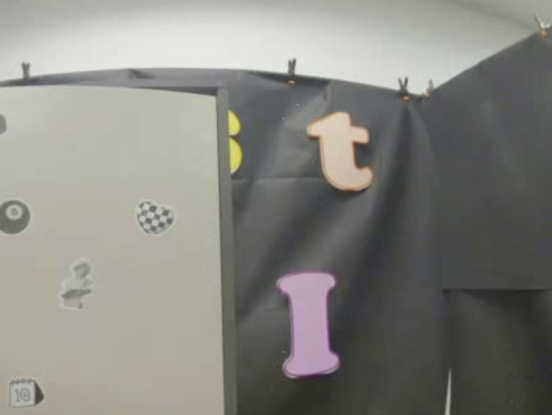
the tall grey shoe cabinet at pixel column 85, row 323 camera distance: 449 mm
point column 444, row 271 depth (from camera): 1232 mm
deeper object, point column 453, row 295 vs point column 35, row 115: point column 453, row 295
